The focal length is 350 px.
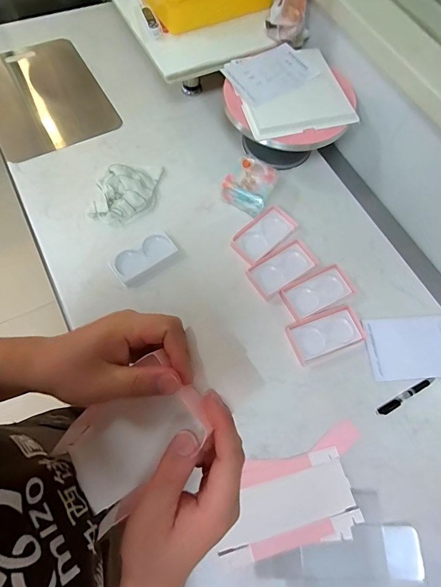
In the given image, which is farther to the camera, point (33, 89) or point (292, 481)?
point (33, 89)

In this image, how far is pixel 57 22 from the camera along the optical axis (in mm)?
1108

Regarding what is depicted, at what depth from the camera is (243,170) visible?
2.706 feet

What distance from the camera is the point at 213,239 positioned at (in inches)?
31.46

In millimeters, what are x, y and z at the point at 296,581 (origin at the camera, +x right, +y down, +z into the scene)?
(120, 456, 561)

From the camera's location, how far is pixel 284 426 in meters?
0.670

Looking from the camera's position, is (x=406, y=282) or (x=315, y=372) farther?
(x=406, y=282)

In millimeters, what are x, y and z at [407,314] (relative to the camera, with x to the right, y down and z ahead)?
(412, 46, 781)

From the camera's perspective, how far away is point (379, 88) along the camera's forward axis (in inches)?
30.87

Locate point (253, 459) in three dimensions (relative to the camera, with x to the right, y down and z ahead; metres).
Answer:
(0.062, 0.307, 0.653)

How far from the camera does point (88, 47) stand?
1150 mm

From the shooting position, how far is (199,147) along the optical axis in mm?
948

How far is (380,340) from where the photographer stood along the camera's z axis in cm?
74.4

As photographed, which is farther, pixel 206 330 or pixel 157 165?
pixel 157 165

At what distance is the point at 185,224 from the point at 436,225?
59.5cm

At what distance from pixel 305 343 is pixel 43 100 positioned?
3.433 ft

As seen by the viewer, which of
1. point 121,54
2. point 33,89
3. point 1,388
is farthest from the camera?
point 121,54

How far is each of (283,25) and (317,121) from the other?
0.269 m

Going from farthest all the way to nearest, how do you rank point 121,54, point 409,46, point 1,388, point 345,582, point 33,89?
1. point 121,54
2. point 33,89
3. point 409,46
4. point 345,582
5. point 1,388

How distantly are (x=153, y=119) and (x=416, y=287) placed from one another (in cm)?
80.6

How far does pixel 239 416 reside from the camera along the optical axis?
688 mm

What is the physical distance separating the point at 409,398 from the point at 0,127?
133.8 centimetres

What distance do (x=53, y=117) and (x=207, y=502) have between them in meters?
1.227
